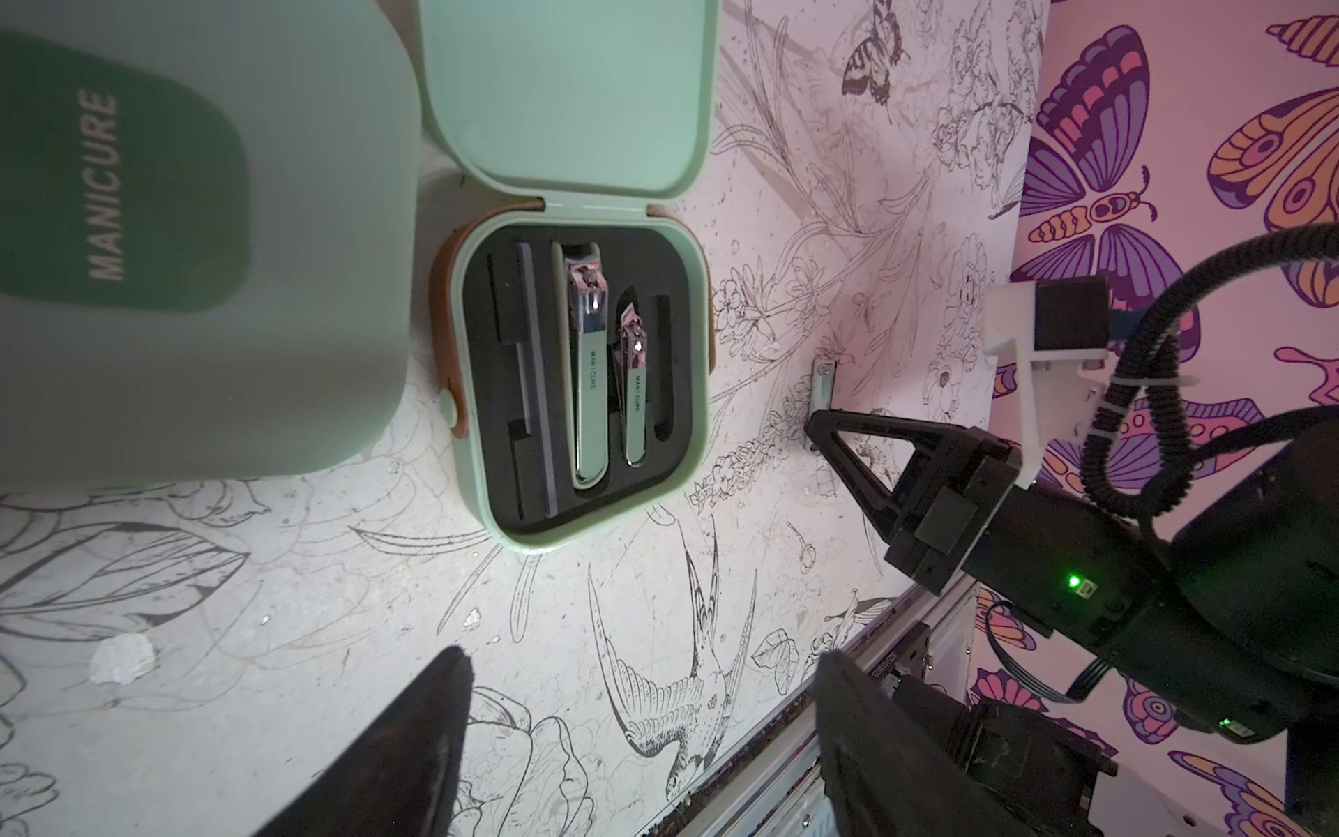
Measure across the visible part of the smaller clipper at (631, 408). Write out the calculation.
Real size ~ 6.1 cm
Edges: (631, 303), (631, 465)
Size in pixels = 465 - 303 = 162 px
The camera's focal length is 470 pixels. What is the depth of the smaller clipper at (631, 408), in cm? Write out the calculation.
Distance from the camera = focal length * real size / size in pixels = 470 * 6.1 / 162 = 17.7 cm
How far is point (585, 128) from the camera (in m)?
0.156
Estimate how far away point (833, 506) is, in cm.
34.1
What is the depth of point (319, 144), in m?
0.104
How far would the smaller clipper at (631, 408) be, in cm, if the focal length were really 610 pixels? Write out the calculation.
Distance from the camera = focal length * real size / size in pixels = 610 * 6.1 / 162 = 23.0 cm
